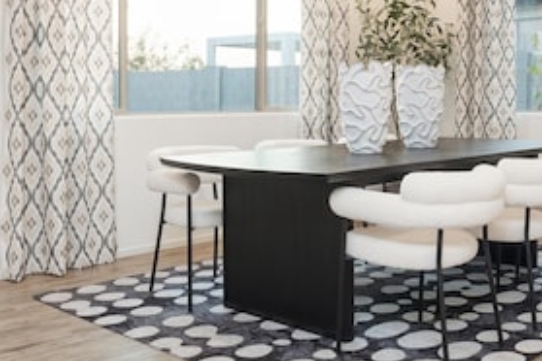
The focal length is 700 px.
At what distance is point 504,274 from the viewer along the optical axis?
401 centimetres

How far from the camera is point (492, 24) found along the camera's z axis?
5554mm

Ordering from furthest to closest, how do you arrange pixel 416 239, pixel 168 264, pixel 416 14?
1. pixel 416 14
2. pixel 168 264
3. pixel 416 239

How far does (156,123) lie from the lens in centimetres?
496

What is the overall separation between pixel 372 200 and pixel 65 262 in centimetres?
244

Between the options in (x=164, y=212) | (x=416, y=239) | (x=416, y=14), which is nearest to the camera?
(x=416, y=239)

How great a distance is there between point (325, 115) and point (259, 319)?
278cm

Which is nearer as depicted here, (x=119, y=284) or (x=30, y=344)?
(x=30, y=344)

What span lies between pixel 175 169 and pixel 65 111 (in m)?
1.06

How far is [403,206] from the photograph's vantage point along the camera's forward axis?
8.24 ft

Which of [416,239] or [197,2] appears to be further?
[197,2]

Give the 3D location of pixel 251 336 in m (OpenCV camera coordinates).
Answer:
(-0.07, 0.65, 3.12)

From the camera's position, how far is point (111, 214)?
4682mm

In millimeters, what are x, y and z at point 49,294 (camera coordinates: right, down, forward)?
(-1147, 583, 4009)

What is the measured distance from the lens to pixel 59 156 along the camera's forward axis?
4.38m

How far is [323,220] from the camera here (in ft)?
9.84

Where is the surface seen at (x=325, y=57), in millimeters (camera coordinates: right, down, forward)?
(452, -1021, 5748)

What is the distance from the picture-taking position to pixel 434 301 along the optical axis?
140 inches

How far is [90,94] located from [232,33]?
1382 mm

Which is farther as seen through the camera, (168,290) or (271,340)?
(168,290)

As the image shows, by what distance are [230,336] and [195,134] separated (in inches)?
90.7

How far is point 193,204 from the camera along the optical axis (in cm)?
375

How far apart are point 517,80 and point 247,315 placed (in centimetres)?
339
